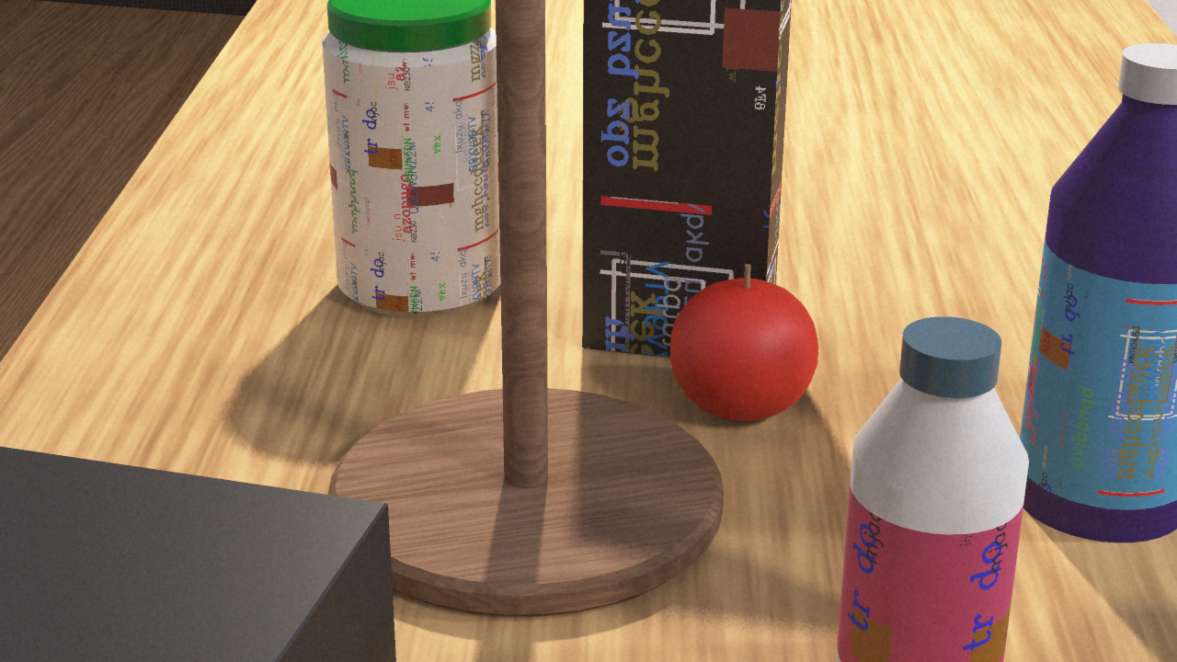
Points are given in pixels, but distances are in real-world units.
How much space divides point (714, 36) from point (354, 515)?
28.7 centimetres

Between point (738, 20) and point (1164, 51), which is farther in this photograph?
point (738, 20)

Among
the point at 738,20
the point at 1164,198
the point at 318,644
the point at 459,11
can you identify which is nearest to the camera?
the point at 318,644

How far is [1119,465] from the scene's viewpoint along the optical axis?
0.686 m

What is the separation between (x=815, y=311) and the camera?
88.5 cm

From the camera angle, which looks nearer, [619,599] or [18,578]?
[18,578]

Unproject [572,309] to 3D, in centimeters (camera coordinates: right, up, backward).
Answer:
(-0.8, 1.0, -88.5)

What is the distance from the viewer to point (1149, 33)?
1.295 metres

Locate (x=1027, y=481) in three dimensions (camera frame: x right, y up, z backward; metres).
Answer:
(0.173, -0.059, -0.717)

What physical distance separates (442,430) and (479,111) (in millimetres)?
169

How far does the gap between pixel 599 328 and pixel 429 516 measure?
0.179 m

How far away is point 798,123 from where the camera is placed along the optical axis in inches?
44.25

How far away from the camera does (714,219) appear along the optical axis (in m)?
0.804

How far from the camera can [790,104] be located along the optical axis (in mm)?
1156

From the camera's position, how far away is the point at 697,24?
76.7 cm

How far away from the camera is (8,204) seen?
3.260m

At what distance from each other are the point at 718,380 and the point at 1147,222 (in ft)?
0.626
